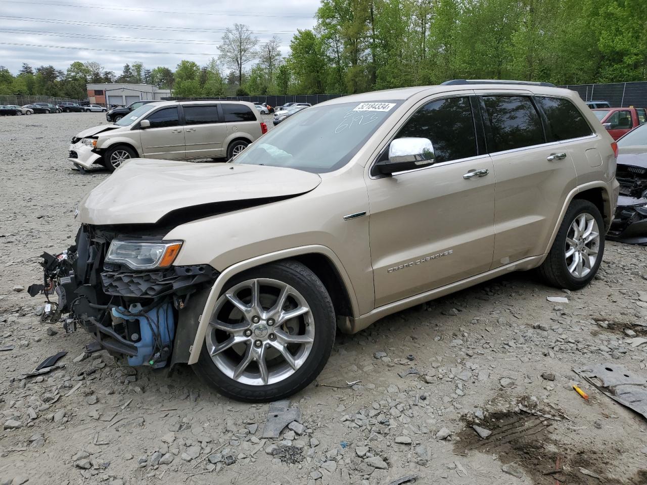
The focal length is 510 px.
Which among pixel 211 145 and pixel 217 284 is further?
pixel 211 145

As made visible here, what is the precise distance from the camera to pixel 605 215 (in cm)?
504

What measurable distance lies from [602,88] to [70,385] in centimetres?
3452

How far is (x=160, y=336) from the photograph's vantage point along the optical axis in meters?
2.83

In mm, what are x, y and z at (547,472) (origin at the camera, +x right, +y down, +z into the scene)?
(1102, 1130, 2529)

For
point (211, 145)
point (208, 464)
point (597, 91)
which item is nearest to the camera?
point (208, 464)

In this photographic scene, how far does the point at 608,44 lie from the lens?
33.9 metres

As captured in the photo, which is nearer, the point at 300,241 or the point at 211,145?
the point at 300,241

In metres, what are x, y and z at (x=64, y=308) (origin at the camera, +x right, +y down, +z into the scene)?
(-1.61, 0.41, 3.20)

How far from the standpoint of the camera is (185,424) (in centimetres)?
293

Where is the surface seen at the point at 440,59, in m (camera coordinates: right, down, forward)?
(10.11, -15.79, 44.44)

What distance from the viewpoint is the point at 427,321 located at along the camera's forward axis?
13.9 feet

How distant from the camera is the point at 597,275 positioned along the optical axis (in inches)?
210

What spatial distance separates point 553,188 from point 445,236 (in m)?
1.35

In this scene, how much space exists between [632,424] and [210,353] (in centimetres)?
242

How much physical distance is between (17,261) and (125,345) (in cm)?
380

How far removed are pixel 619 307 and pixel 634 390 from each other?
60.4 inches

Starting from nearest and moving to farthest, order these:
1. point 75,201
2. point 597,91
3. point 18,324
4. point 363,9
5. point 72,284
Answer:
1. point 72,284
2. point 18,324
3. point 75,201
4. point 597,91
5. point 363,9

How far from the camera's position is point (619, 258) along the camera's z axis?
5984mm

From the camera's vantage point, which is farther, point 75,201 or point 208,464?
point 75,201

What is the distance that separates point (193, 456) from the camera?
105 inches

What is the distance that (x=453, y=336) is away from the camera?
157 inches

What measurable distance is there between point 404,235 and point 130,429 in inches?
80.3
